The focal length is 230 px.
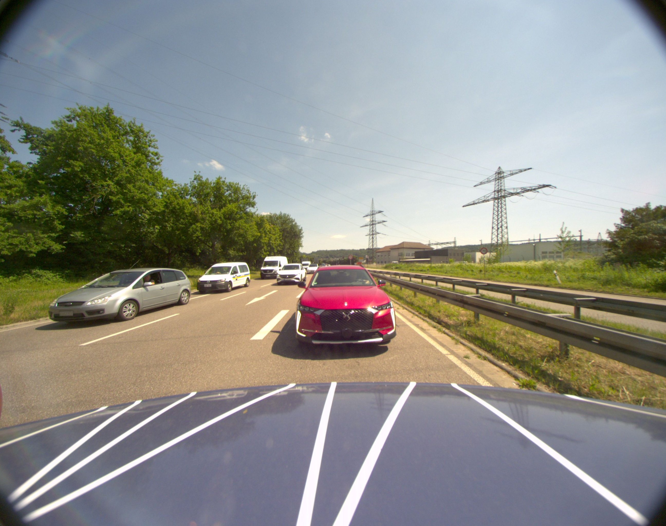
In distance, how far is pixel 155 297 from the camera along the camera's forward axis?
814 cm

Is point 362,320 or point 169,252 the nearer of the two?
point 362,320

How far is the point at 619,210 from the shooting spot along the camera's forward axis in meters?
22.6

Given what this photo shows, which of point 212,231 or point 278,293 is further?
point 212,231

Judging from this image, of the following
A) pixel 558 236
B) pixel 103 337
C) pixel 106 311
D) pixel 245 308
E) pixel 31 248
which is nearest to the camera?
pixel 103 337

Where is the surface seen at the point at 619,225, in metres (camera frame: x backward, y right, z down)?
(-22.63, 27.62, -3.84)

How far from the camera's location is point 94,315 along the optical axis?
6.28 meters

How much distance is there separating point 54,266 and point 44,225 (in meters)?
3.33

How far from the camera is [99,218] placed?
64.1ft

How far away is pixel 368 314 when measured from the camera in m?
3.82

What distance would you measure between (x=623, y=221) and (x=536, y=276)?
38.3 ft

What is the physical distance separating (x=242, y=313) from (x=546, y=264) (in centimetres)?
3010

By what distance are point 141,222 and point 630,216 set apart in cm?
4349

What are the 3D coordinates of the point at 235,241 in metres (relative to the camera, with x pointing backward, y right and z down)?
(-23.77, -10.04, -2.49)

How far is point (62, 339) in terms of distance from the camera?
5830mm

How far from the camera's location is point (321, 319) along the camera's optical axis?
3.74 meters

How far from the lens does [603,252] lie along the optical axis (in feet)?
67.9

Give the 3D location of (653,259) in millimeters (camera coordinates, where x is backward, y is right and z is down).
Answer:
(-17750, 24205, -454)

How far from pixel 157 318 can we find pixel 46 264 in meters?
19.2

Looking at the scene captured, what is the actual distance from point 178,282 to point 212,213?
44.8ft

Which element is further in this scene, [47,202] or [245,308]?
[47,202]

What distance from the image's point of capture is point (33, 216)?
14.7 meters

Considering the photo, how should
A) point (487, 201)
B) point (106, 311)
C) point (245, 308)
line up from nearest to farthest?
point (106, 311) → point (245, 308) → point (487, 201)
